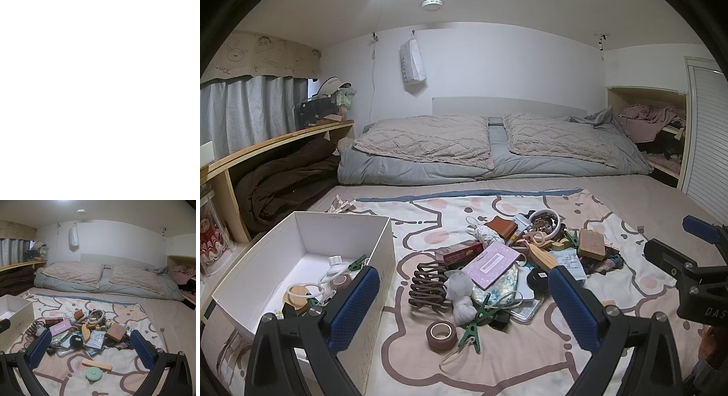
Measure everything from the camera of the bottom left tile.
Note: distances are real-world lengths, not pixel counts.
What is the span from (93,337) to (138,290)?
2.554 feet

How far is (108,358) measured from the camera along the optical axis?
0.270 metres

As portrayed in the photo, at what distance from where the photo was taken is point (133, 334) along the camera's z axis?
0.328ft

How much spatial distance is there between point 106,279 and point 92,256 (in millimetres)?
469

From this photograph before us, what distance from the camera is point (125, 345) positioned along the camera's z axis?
306 mm

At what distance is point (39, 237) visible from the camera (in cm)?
109.2

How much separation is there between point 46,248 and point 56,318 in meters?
1.210

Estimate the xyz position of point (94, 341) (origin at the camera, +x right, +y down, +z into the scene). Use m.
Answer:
(-0.009, 0.157, 0.310)

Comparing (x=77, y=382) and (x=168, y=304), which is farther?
(x=168, y=304)

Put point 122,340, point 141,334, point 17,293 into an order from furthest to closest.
1. point 17,293
2. point 141,334
3. point 122,340

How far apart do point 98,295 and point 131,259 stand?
806mm

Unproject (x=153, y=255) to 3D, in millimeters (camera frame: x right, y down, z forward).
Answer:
(878, -676, 1157)

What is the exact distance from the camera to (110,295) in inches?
36.34

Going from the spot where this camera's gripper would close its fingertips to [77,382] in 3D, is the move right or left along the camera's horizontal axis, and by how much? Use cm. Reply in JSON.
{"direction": "left", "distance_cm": 4.5}

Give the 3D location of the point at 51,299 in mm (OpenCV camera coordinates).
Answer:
(-340, 11, 632)

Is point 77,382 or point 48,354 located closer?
point 77,382

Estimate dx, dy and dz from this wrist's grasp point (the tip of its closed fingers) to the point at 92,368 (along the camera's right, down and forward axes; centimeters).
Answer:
(-0.4, 16.9, 9.8)

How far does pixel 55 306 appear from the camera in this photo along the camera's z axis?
0.577 metres

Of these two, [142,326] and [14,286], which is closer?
[142,326]

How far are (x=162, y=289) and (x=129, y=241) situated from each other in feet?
2.622

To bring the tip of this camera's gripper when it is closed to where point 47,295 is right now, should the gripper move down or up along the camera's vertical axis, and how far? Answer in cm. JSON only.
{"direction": "up", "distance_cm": 7.0}

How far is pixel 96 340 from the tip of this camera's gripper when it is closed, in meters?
0.218

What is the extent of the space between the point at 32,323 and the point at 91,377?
1.062ft

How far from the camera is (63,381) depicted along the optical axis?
0.546ft

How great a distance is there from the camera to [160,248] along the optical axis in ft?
3.585

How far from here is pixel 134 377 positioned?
0.614ft

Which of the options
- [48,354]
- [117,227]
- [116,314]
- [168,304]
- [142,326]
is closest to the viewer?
[48,354]
